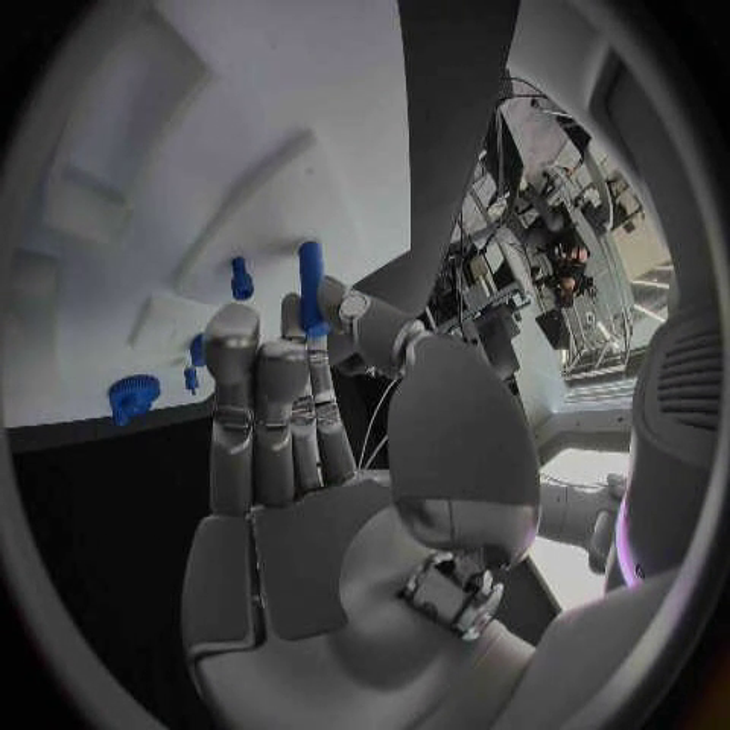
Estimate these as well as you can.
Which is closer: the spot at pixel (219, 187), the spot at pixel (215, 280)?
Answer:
The spot at pixel (219, 187)
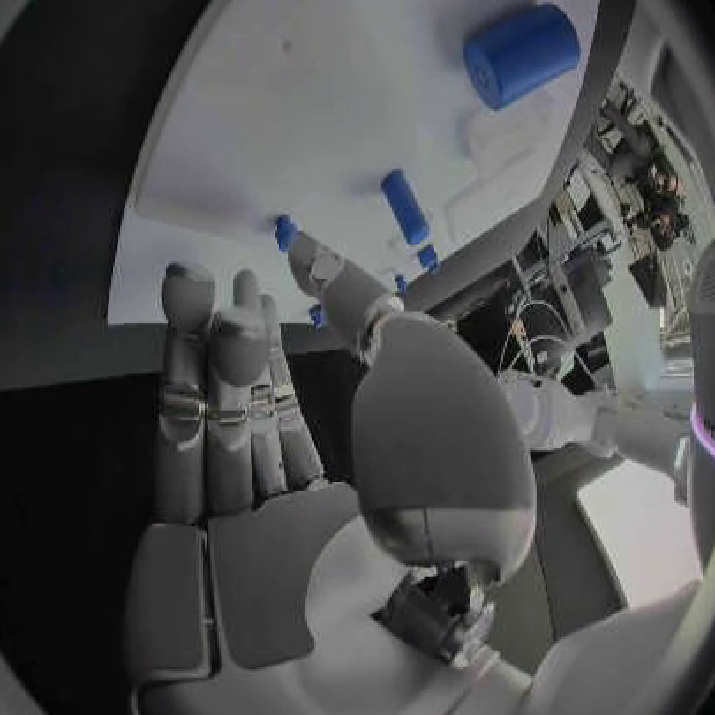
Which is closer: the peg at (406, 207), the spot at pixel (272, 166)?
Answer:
The spot at pixel (272, 166)
